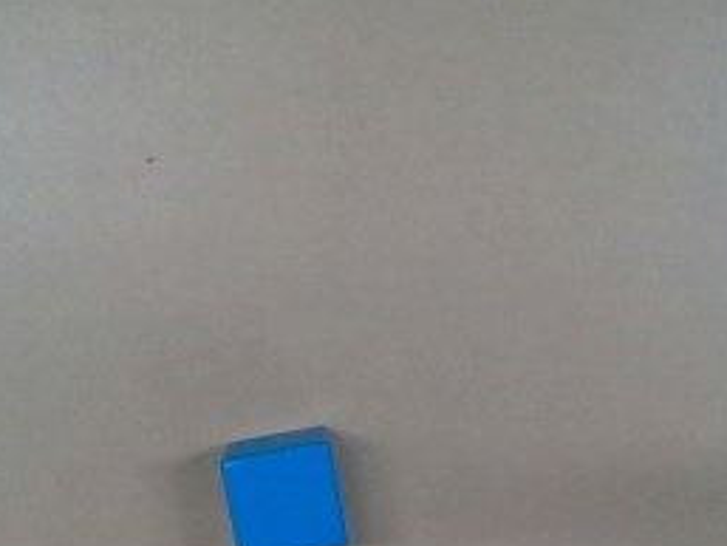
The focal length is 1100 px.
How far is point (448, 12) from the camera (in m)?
0.51
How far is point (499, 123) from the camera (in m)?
0.52
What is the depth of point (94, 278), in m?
0.52
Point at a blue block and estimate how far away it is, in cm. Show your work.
Position in the image: (284, 502)
Opposite edges: (230, 506), (338, 486)
Size in pixels = √((338 − 230)² + (506 − 486)²) = 110 px
Real size ≈ 4.9 cm
Distance from the camera = focal length × real size / size in pixels = 1100 × 4.9 / 110 = 49.0 cm
